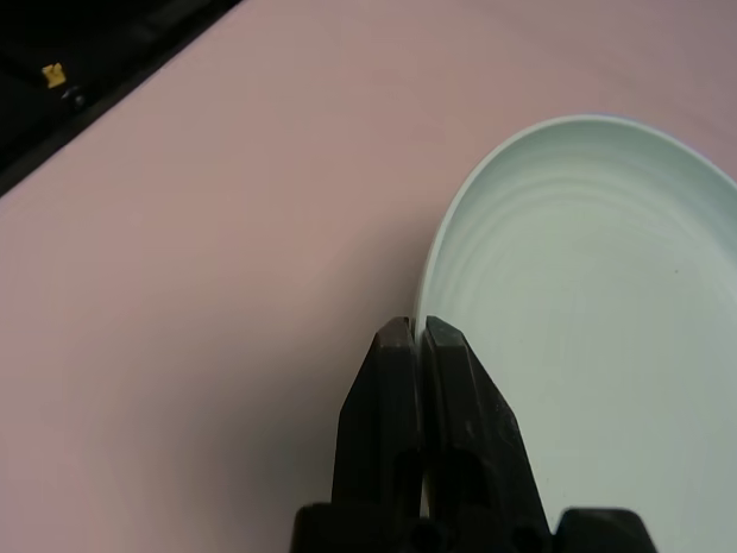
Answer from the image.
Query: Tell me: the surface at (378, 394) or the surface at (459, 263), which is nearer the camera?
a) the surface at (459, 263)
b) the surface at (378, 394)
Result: b
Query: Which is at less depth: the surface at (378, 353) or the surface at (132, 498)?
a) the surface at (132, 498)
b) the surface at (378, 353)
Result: b
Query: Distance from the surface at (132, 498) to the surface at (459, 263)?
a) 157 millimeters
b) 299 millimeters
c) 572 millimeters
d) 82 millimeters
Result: a
